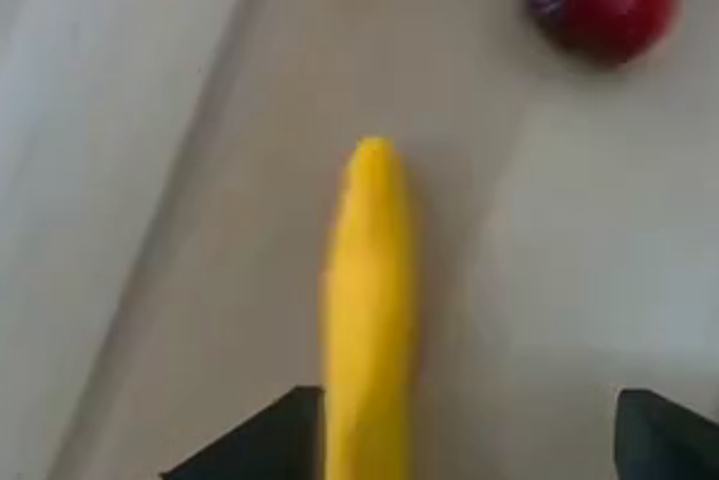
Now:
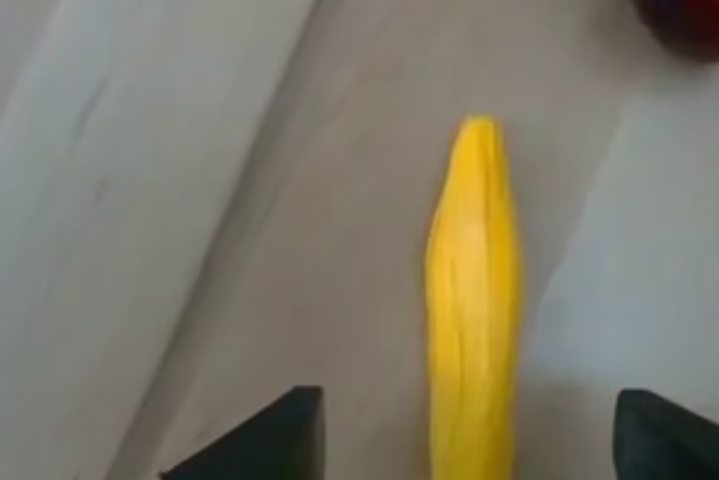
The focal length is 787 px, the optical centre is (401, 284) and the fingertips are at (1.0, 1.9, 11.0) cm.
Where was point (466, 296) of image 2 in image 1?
[358, 312]
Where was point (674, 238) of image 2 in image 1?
[582, 245]
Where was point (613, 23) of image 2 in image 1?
[519, 32]
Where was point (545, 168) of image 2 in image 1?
[450, 179]
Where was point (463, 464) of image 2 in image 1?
[355, 470]
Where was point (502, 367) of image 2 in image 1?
[393, 377]
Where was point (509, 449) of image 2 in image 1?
[406, 456]
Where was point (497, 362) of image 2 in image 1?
[390, 373]
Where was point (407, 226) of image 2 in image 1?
[316, 243]
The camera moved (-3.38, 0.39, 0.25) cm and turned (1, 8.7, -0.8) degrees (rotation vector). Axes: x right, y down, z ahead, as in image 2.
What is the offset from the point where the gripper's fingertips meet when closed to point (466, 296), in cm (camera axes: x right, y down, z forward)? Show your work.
In image 1: (358, 312)
Lens distortion: small
Corrected for the turn = (358, 312) rotated by (-1, -8.7, 0.8) degrees = (236, 325)
Disparity in x = 236 - 466 = -230 px
Pixels from centre = 236 - 401 = -165 px
Depth = (focal length * move right - pixels from centre * move ahead) / disparity = (787 * (-3.38) - (-165) * 0.25) / (-230) = (-2660.06 - (-41.25)) / (-230) = -2618.81 / (-230) = 11.4 cm
Right of the camera = (x - centre x) * depth / focal length = (466 - 401) * 11.4 / 787 = 0.9 cm
Down from the camera = (y - centre y) * depth / focal length = (296 - 284) * 11.4 / 787 = 0.2 cm
From the fingertips = (right, down, depth) - fingertips = (0.9, 0.2, 11.4) - (1.0, 1.9, 11.0) = (-0.1, -1.7, 0.4) cm
Would the fingertips close on that exact spot? maybe
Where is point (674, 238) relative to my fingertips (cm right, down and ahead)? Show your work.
In image 1: (582, 245)
Lens distortion: small
Corrected for the turn = (582, 245) rotated by (-1, -8.7, 0.8) degrees = (460, 261)
Disparity in x = 460 - 674 = -214 px
Pixels from centre = 460 - 401 = 59 px
Depth = (focal length * move right - pixels from centre * move ahead) / disparity = (787 * (-3.38) - 59 * 0.25) / (-214) = (-2660.06 - 14.75) / (-214) = -2674.81 / (-214) = 12.5 cm
Right of the camera = (x - centre x) * depth / focal length = (674 - 401) * 12.5 / 787 = 4.3 cm
Down from the camera = (y - centre y) * depth / focal length = (238 - 284) * 12.5 / 787 = -0.7 cm
From the fingertips = (right, down, depth) - fingertips = (4.3, -0.7, 12.5) - (1.0, 1.9, 11.0) = (3.3, -2.6, 1.5) cm
Would the fingertips close on that exact spot? no
